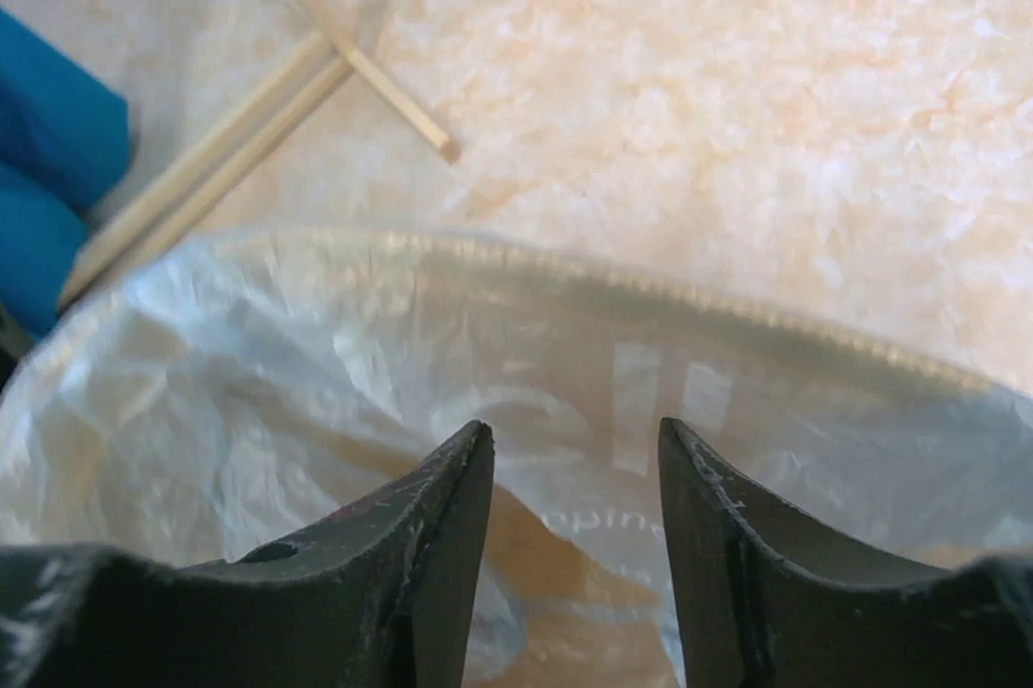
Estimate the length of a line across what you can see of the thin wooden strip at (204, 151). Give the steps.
Physical size ≈ 28.1 cm
Edges: (64, 286), (325, 37)
Apparent size = √((325 - 64)² + (286 - 37)²) = 361 px
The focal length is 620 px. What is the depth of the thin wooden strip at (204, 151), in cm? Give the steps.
Depth = focal length · physical size / apparent size = 620 · 28.1 / 361 = 48.3 cm
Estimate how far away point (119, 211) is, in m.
0.521
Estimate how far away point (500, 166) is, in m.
0.469
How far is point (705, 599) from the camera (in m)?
0.094
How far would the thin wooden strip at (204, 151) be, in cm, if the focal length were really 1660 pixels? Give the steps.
Depth = focal length · physical size / apparent size = 1660 · 28.1 / 361 = 129.2 cm
